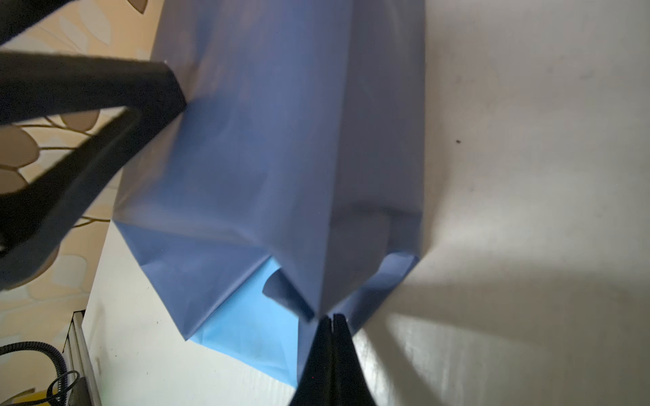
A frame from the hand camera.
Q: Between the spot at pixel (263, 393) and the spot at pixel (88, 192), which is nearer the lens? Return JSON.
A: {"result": "spot at pixel (88, 192)"}
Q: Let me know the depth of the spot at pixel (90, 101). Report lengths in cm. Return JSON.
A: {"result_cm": 6.5}
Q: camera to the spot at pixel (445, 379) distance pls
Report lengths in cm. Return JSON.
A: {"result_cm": 8.3}
